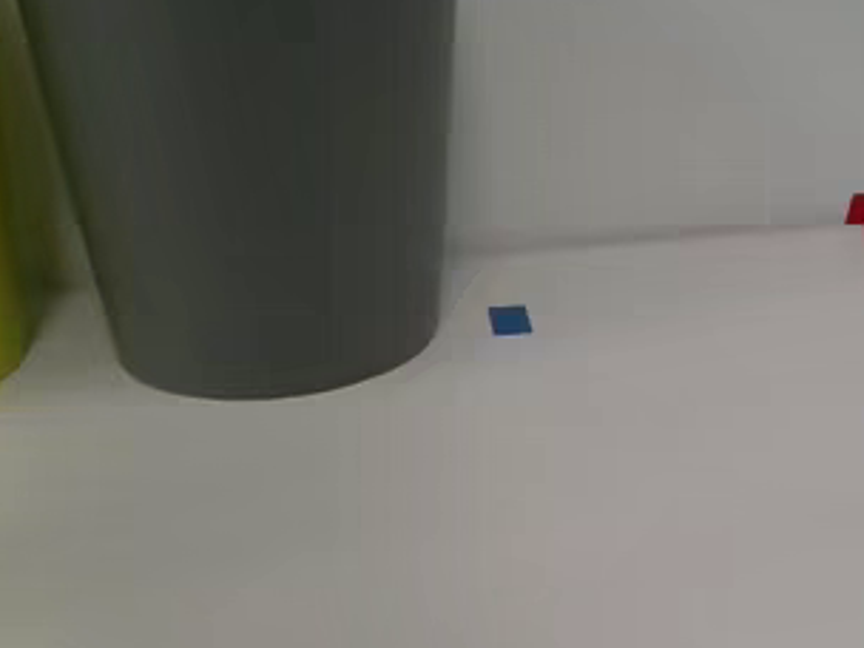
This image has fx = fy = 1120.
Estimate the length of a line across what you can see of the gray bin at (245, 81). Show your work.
Physical size ≈ 16.5 cm
Edge pixels: (49, 104), (446, 96)
Size in pixels = √((446 − 49)² + (104 − 96)²) = 397 px
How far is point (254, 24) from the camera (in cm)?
40.7
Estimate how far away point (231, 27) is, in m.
0.406
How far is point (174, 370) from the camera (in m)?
0.489
